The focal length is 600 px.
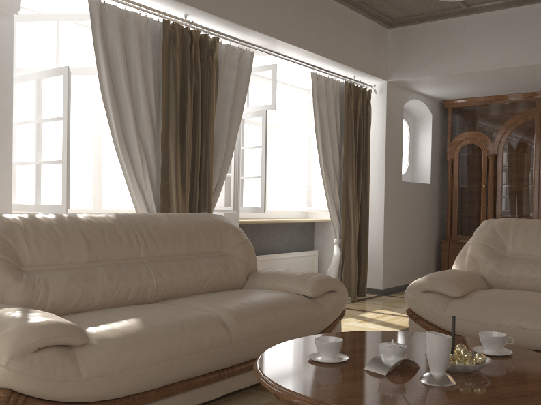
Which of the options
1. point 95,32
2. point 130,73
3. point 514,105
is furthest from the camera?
point 514,105

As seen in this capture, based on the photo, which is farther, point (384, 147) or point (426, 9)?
point (384, 147)

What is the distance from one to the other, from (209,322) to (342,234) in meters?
3.52

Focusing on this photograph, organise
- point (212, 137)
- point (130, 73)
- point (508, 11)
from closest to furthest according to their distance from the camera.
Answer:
point (130, 73) < point (212, 137) < point (508, 11)

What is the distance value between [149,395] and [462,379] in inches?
47.3

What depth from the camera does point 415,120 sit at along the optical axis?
756cm

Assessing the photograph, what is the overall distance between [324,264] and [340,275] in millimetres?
827

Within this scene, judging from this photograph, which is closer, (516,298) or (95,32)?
(516,298)

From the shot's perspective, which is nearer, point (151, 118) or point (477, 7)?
point (151, 118)

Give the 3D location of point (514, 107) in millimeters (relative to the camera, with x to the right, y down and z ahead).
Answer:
(2868, -1117, 7036)

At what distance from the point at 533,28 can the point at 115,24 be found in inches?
150

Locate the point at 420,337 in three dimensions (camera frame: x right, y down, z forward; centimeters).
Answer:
(65, 59, 259)

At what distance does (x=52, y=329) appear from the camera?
2.07m

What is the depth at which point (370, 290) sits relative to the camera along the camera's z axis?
6550 mm

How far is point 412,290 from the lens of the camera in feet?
11.6

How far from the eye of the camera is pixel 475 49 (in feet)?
19.3

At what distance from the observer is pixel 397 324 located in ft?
15.9

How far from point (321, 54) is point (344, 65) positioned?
1.40 ft

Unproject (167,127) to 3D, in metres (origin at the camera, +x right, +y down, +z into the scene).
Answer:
(-0.70, -0.51, 4.18)

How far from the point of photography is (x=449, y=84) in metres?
6.58

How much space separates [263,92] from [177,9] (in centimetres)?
226

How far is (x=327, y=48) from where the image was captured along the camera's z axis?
5536mm

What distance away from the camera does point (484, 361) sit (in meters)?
2.01
